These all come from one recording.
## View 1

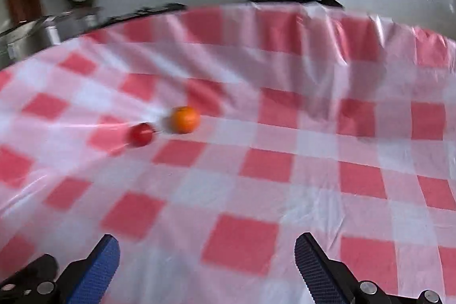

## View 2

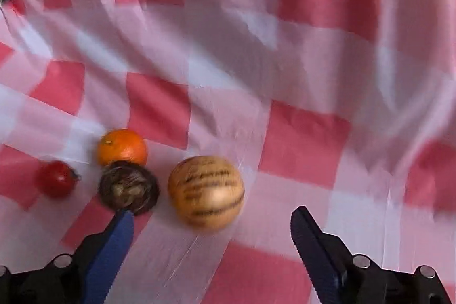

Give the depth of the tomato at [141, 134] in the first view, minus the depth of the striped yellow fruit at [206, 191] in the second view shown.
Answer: 19.9 centimeters
